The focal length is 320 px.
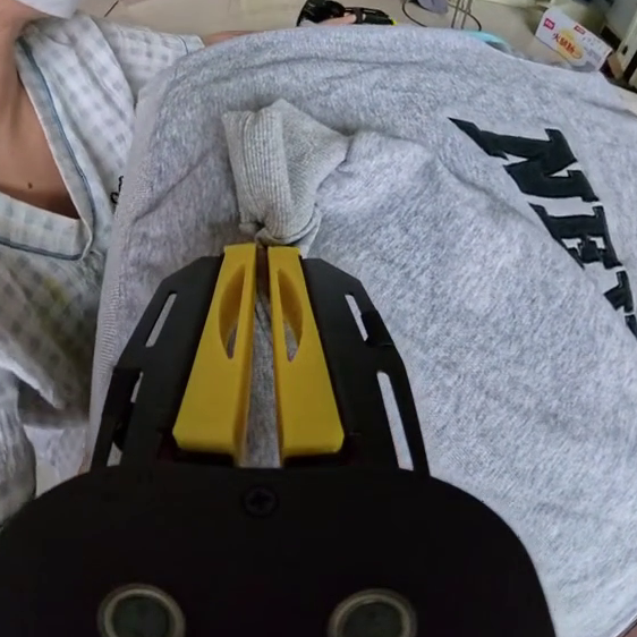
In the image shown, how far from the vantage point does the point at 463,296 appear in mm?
181

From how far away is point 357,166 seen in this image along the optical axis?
0.595 feet

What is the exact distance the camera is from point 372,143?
0.18 m

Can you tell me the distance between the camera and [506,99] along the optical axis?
0.796 ft

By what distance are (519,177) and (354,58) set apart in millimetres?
204

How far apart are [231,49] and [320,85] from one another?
11.7 cm

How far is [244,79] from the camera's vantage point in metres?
0.23

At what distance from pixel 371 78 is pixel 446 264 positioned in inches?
7.77

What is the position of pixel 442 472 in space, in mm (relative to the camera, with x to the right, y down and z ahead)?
(67, 82, 159)

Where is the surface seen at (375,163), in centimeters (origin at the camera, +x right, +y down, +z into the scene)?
(3.9, -9.4, 18.3)

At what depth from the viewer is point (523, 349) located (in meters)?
0.17

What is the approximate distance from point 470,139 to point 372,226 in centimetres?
12.7

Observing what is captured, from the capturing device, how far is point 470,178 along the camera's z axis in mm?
206

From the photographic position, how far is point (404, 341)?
0.17 metres

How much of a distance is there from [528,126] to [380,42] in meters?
0.18

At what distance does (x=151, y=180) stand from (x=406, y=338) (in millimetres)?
202

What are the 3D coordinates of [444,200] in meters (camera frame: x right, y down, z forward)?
(0.085, -0.073, 0.192)

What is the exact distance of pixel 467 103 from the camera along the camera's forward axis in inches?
9.35
